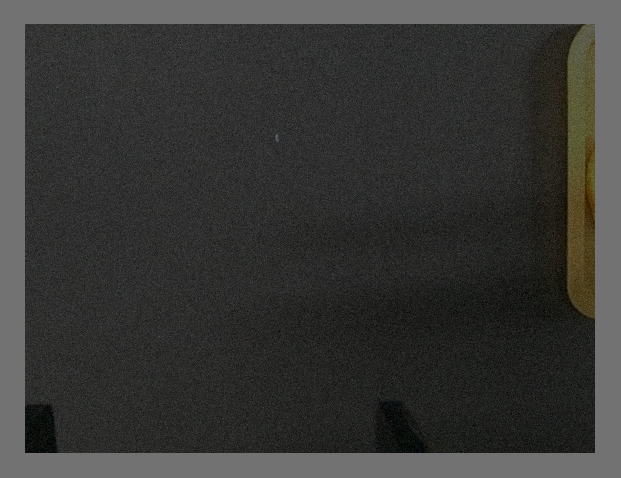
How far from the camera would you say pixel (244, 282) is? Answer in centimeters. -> 50.7 cm.
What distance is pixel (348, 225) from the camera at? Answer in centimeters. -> 50.4 cm.
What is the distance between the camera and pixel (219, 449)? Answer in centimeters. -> 54.2 cm.
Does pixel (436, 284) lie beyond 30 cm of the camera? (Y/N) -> Y.
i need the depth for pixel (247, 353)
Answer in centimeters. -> 52.3 cm.
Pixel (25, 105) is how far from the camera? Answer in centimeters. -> 45.6 cm.
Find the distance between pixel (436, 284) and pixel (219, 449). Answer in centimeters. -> 26.7 cm.
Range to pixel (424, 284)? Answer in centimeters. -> 52.2 cm.
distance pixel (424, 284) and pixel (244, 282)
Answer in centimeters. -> 16.6 cm.
